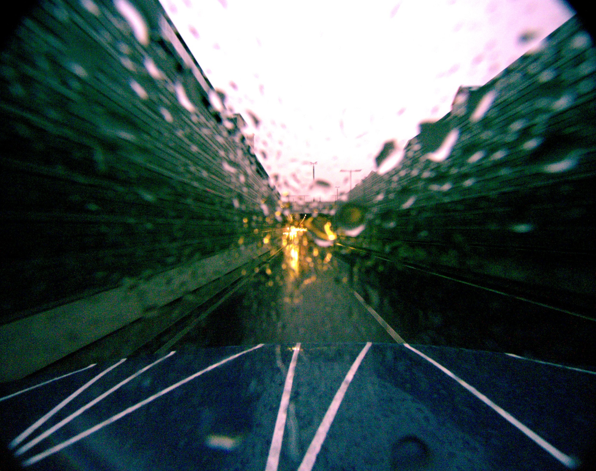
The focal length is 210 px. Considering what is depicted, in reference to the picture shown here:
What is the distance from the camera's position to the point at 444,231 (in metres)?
8.02

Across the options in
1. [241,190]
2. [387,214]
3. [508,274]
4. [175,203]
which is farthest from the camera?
[387,214]

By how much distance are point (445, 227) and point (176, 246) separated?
8.98 metres

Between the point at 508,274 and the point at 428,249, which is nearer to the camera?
the point at 508,274

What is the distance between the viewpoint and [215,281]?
6779mm

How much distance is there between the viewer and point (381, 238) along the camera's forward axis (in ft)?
47.2

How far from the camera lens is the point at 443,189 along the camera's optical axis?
8.05 m

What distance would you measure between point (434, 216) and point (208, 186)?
860cm

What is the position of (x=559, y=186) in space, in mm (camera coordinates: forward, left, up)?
(4424, -5503, 1079)

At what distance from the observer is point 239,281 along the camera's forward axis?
7.46 metres

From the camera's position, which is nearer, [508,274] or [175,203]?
[175,203]

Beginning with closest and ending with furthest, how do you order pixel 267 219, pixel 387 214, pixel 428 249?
1. pixel 428 249
2. pixel 387 214
3. pixel 267 219

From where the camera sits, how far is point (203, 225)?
618 cm

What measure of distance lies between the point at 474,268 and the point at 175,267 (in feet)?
27.4

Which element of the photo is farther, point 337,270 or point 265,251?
point 265,251

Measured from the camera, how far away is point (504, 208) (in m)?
5.62

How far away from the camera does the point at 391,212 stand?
41.9 ft

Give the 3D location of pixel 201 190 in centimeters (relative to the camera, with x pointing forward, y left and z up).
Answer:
(605, 282, 136)

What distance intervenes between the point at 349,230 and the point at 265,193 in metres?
11.7

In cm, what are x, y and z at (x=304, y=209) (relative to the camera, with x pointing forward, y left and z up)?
(3323, -79, 453)

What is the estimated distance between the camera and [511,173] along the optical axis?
5425 millimetres

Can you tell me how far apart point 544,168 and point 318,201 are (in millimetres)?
28783

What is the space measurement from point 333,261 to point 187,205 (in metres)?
8.79
